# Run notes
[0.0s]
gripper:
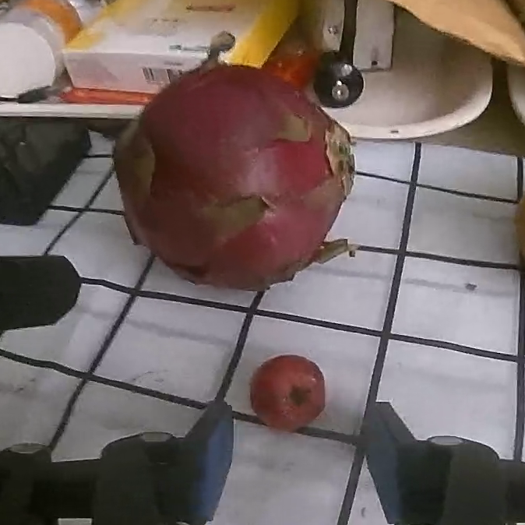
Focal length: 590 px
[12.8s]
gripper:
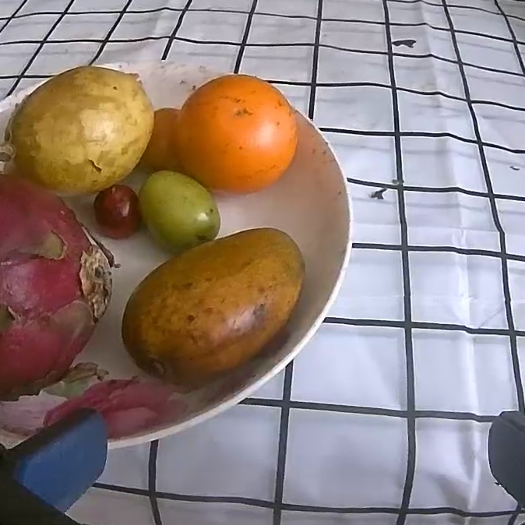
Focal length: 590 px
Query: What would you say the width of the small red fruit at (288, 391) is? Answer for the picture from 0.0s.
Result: 2.3 centimeters
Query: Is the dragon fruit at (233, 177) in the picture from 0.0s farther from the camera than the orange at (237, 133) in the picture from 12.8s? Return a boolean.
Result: false
